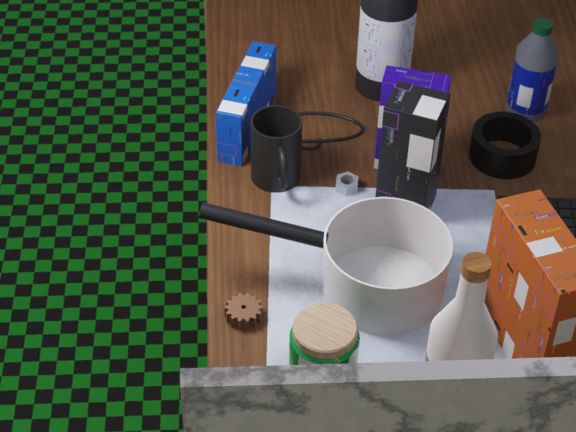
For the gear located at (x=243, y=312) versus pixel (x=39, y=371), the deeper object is pixel (x=39, y=371).
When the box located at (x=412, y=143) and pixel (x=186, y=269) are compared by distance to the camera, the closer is the box located at (x=412, y=143).
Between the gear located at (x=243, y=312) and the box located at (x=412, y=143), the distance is 1 ft.
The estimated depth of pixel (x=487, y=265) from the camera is 4 ft.
